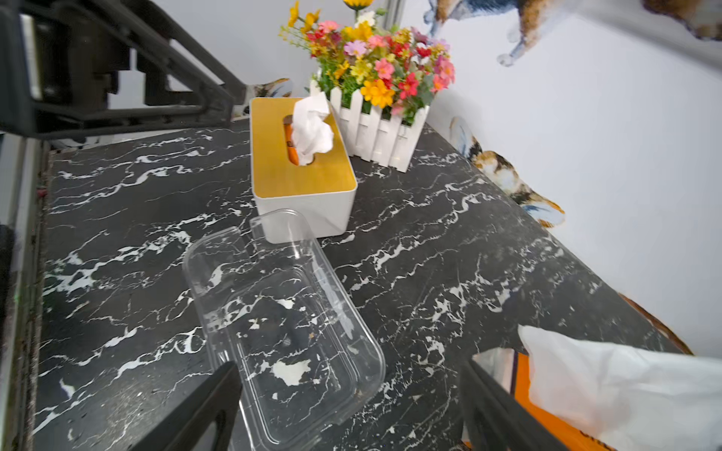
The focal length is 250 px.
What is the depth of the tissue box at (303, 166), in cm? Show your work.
True size ~ 12.9 cm
Opposite edges: (251, 168), (351, 166)
Size in pixels = sqrt((351 - 251)**2 + (168 - 166)**2) = 100 px
Distance = focal length * true size / size in pixels = 250 * 12.9 / 100 = 32.2 cm
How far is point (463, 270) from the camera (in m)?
0.389
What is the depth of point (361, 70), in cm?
38.7
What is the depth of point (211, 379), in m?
0.082
